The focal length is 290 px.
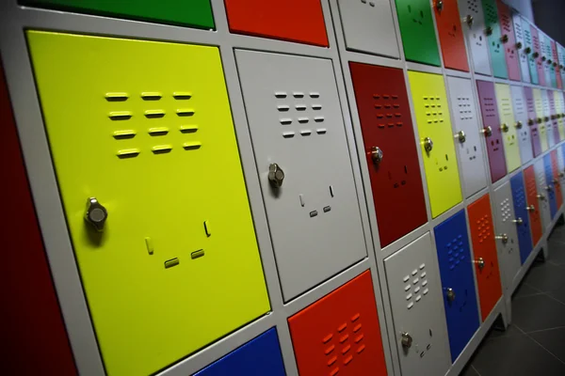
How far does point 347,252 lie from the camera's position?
1.09m

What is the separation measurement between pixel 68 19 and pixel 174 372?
779 millimetres

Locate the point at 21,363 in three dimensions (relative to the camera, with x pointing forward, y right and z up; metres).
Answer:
(0.50, -0.45, -0.30)

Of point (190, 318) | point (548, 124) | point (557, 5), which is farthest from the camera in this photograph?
point (557, 5)

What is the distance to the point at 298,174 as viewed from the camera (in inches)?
37.4

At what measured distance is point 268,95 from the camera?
90 cm

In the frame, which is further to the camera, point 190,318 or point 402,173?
point 402,173

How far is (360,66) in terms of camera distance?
1.23m

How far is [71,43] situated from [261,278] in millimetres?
697

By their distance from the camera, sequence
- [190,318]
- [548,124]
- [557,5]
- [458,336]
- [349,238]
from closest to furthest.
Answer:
[190,318], [349,238], [458,336], [548,124], [557,5]

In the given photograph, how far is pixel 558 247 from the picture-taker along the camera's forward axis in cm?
338

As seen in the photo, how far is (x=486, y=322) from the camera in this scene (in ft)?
6.36

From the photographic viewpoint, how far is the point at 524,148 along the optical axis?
9.23 ft

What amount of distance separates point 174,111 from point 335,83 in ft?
2.15

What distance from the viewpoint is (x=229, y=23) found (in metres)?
0.84

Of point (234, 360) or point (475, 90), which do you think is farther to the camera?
point (475, 90)

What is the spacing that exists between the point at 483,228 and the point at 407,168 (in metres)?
1.06

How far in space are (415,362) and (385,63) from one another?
4.48ft

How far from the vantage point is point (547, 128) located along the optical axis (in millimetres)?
3623

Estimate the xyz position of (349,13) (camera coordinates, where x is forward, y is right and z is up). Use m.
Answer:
(1.21, 0.28, 0.72)

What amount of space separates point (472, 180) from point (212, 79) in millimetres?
1848

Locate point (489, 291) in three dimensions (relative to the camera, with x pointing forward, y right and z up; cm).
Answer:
(200, 140, -71)

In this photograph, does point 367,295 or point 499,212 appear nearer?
point 367,295
